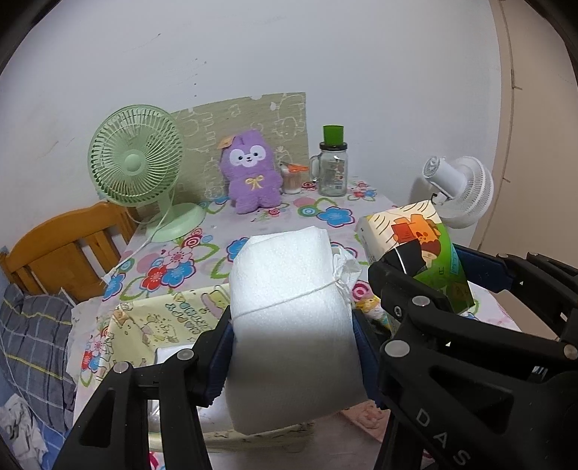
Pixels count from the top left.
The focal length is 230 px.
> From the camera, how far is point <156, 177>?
0.400m.
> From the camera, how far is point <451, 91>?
0.635m.
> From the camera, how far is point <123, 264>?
0.438m.
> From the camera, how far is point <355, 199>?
0.591m.
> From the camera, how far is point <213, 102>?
0.533m.
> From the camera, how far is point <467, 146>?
0.793m.
